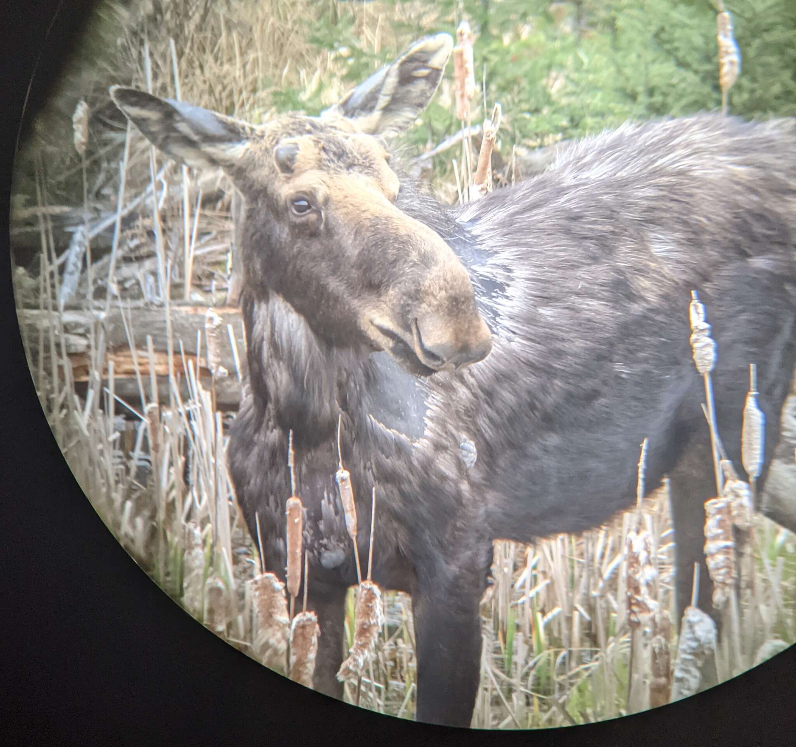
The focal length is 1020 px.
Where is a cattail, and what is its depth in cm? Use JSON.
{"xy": [704, 369], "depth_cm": 165.3}
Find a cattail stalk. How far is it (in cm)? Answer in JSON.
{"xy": [639, 599], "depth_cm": 165.9}
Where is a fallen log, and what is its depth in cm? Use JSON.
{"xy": [138, 336], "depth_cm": 169.4}
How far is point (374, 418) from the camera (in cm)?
166.3
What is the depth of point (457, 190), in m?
1.654
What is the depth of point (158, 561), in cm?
175.5
